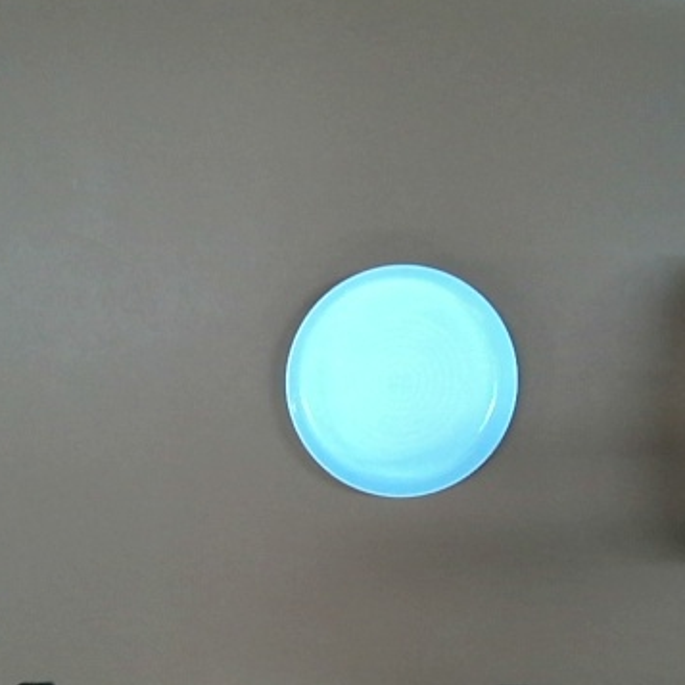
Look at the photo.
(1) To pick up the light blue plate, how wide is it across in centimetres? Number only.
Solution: 19
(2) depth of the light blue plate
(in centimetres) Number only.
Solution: 61
